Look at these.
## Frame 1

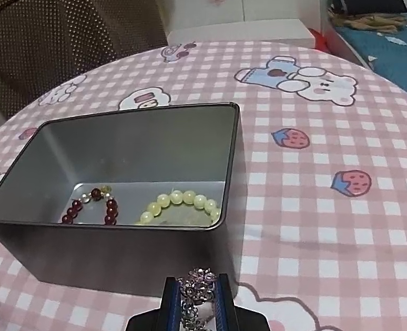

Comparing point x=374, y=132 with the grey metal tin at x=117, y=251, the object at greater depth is point x=374, y=132.
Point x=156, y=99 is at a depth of 35.4cm.
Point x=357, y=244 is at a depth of 18.3cm.
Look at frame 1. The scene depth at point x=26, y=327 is 17.1cm.
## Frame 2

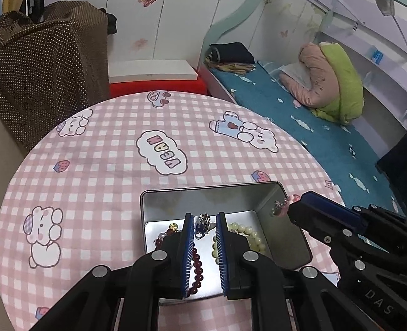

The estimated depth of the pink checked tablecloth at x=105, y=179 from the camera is 23.3cm.
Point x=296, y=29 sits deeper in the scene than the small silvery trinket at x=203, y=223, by 123.4cm.
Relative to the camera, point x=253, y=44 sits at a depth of 144.4cm.
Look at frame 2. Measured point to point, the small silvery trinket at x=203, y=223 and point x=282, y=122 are 101.7cm apart.
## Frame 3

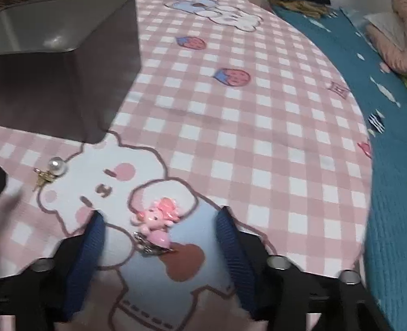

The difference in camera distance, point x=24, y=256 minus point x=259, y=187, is -4.3cm.
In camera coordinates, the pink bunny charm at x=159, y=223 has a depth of 12.6cm.
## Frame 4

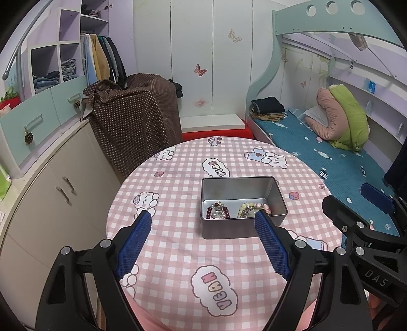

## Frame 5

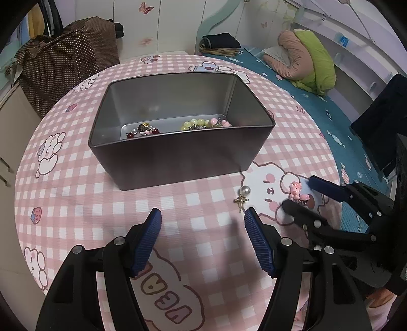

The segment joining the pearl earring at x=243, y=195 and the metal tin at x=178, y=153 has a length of 7.8cm.
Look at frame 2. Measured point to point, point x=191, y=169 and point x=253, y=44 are 165.3cm apart.
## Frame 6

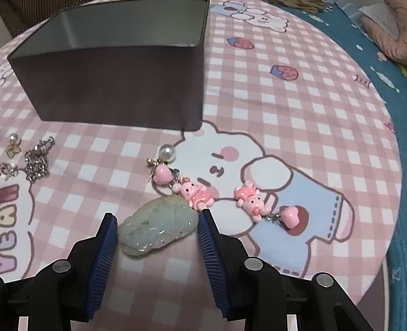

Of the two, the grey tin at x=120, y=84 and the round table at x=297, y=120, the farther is the round table.
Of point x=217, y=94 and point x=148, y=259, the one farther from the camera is point x=217, y=94.
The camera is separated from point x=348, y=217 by 14.2cm.
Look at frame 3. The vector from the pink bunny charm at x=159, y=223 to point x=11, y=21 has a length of 18.6cm.
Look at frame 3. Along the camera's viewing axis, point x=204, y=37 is 24.4cm out.
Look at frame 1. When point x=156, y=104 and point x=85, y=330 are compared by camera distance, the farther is point x=156, y=104.
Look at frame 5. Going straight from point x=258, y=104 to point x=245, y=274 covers 15.6cm.
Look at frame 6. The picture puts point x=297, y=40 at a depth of 27.5cm.
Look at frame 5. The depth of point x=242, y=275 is 11.5cm.
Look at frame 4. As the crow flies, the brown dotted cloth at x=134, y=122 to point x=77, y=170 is 43.5cm.
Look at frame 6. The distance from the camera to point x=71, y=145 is 16.3cm.
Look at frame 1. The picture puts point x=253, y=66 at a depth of 37.9cm.
